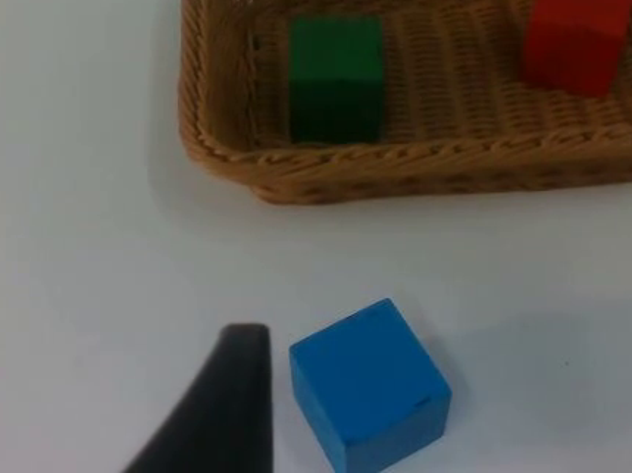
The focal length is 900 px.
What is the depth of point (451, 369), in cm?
41.9
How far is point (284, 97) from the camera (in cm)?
51.9
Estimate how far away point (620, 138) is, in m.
0.420
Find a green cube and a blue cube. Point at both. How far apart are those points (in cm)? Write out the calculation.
Green cube: pixel (335, 77), depth ≈ 45.7 cm
Blue cube: pixel (371, 392), depth ≈ 36.3 cm
Offset in the image plane ≈ 13.4 cm
Depth offset = 45.7 − 36.3 = 9.4 cm
Total distance = √(offset in the image plane² + depth offset²) = √(13.4² + 9.4²) = 16.4 cm
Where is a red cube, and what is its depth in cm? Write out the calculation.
Location: (579, 18)
Edge pixels: (530, 17), (625, 39)
Span in the image = √((625 − 530)² + (39 − 17)²) = 98 px
Actual span ≈ 4.8 cm
Distance = focal length × actual span ÷ span in the image = 900 × 4.8 ÷ 98 = 44.1 cm
